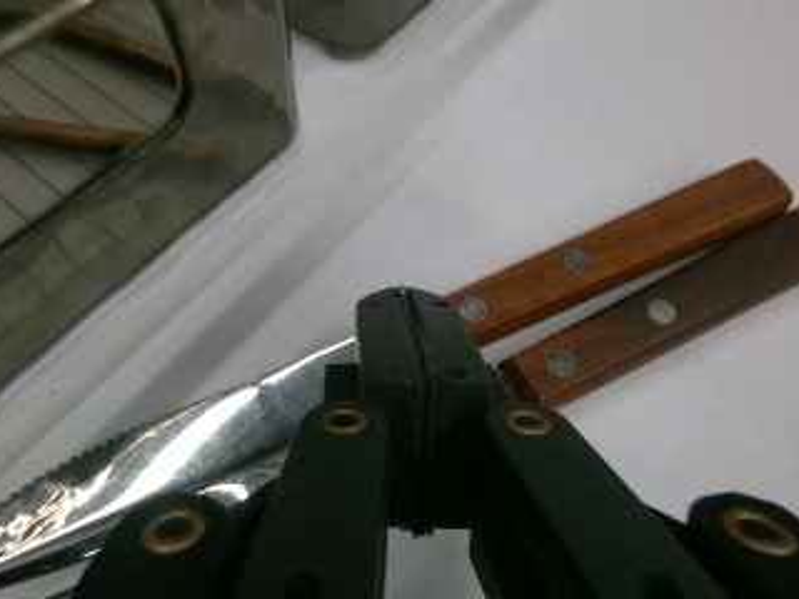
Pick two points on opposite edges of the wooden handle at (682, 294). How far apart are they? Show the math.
Real size ~ 1.3 cm
Edge pixels: (672, 274), (701, 330)
Size in the image = sqrt((701 - 672)**2 + (330 - 274)**2) = 63 px
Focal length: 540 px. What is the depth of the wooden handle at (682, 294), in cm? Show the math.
Distance from the camera = focal length * real size / size in the image = 540 * 1.3 / 63 = 11.1 cm
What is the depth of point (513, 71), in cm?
16.5
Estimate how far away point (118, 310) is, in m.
0.127
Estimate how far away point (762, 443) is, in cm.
11.2
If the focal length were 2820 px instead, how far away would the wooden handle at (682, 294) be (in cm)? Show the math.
Distance from the camera = focal length * real size / size in the image = 2820 * 1.3 / 63 = 58.2 cm
